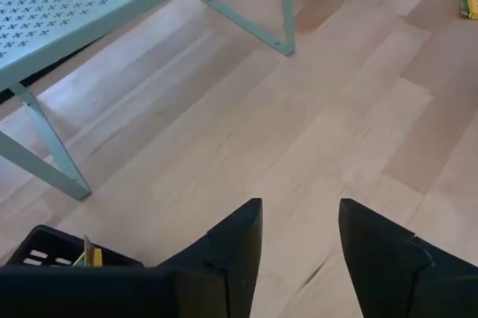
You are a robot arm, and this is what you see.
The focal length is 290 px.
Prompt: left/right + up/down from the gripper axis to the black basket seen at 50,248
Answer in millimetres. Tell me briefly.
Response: You'd move 203 mm to the left and 98 mm down.

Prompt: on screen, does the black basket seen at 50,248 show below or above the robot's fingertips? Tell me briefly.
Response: The black basket seen at 50,248 appears below the robot's fingertips in the picture.

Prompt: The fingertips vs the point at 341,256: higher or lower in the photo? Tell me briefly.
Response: In the photo, the fingertips appear higher than the point at 341,256.

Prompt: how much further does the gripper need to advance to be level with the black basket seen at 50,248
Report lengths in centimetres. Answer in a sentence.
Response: Projected onto the approach axis, the distance from the fingertips to the black basket seen at 50,248 comes to 10.6 cm.

